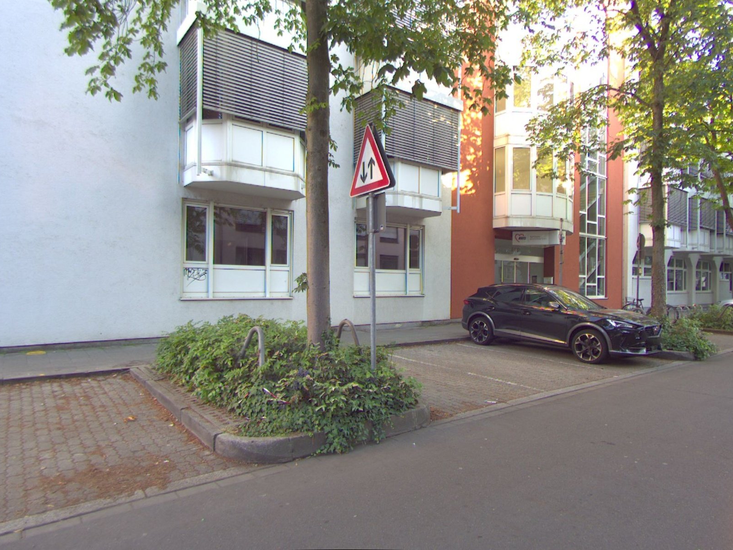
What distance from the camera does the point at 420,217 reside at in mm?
14196

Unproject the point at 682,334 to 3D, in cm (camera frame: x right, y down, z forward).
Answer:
(722, 132, 1057)

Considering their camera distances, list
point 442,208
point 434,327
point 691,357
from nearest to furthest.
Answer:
point 691,357
point 434,327
point 442,208

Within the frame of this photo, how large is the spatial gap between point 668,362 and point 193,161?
10046 mm

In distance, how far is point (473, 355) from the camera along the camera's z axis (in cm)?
932

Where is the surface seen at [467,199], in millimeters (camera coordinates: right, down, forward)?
(3559, -2568, 16062)

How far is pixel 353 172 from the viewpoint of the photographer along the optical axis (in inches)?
208

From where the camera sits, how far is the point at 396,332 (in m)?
11.6

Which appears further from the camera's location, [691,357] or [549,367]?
[691,357]

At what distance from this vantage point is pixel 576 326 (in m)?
9.71

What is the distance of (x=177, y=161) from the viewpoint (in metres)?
9.61

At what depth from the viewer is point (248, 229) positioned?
1398cm

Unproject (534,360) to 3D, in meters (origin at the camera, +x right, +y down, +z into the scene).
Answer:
(3.29, 1.60, 8.94)

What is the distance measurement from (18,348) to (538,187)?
19148 mm

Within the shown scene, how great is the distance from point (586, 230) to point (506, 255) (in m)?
6.01

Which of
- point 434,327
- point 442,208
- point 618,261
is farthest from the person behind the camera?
point 618,261

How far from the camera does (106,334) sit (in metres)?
8.73

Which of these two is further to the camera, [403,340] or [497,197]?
[497,197]

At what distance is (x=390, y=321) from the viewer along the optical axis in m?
13.5

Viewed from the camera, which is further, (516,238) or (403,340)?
(516,238)

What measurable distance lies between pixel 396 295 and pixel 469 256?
3.97m

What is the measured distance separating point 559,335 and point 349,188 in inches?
257

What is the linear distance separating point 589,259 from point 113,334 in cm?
2113
